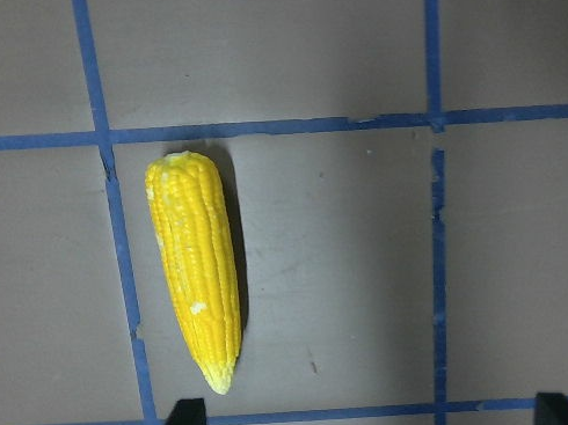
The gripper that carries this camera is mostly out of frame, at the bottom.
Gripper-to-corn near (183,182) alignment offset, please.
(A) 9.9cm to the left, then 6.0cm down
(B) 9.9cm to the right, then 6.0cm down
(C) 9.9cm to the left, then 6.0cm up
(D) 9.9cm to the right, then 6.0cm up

C

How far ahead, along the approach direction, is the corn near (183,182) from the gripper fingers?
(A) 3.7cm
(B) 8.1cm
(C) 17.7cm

C

